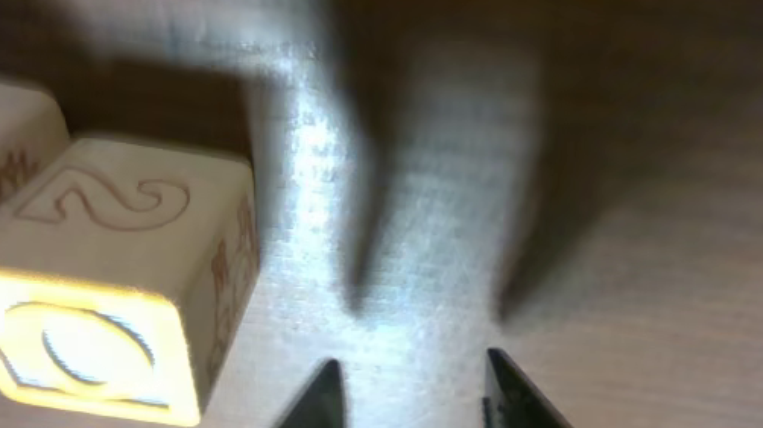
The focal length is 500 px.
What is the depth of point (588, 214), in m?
0.083
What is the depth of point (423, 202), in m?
0.083
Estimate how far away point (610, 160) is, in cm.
7.6
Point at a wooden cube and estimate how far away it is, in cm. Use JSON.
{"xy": [93, 286], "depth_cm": 5.5}
